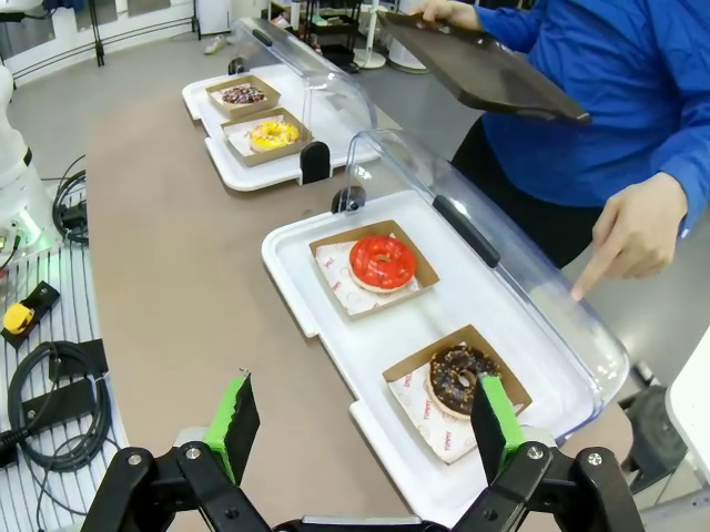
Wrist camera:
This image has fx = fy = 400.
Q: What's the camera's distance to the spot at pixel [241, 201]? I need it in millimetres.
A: 644 millimetres
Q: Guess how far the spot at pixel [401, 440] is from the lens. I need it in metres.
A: 0.425 metres
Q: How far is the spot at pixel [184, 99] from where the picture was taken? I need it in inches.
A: 31.3 inches
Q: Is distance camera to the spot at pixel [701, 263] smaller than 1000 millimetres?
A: No
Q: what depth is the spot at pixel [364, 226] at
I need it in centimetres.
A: 58.9 centimetres
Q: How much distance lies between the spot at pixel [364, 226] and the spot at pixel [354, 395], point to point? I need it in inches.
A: 10.0 inches
